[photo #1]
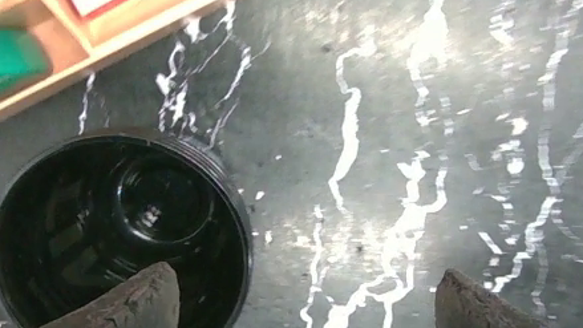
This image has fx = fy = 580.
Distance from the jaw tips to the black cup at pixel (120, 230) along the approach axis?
9 cm.
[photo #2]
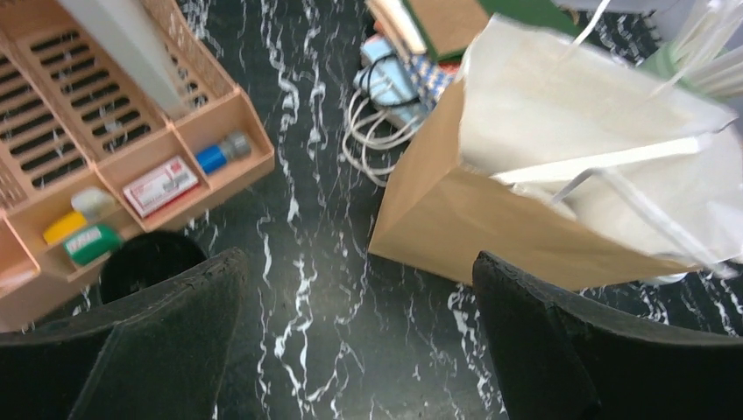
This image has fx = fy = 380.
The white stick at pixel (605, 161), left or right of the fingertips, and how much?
Right 24 cm.
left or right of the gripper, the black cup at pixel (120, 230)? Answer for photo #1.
Left.
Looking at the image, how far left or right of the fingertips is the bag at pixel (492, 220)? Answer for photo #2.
Right 9 cm.
